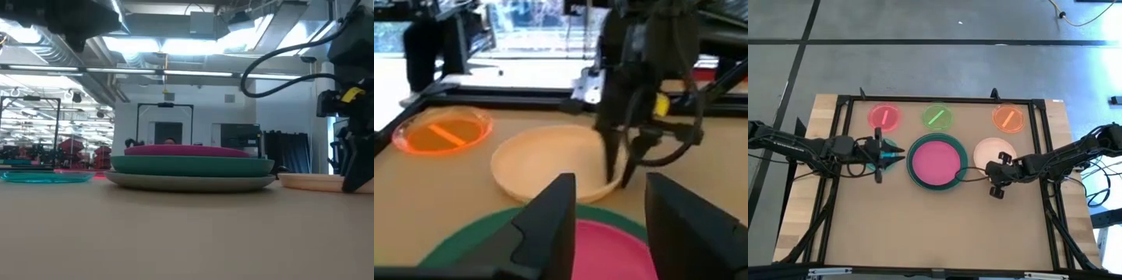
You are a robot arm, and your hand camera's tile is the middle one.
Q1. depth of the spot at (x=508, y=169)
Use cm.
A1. 54.8 centimetres

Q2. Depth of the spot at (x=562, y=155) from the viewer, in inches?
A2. 22.5 inches

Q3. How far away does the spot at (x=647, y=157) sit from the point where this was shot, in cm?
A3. 56.0 centimetres

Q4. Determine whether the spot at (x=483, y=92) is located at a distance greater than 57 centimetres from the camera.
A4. yes

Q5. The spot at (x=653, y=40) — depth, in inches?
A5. 15.1 inches

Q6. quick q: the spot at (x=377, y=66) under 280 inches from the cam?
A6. yes

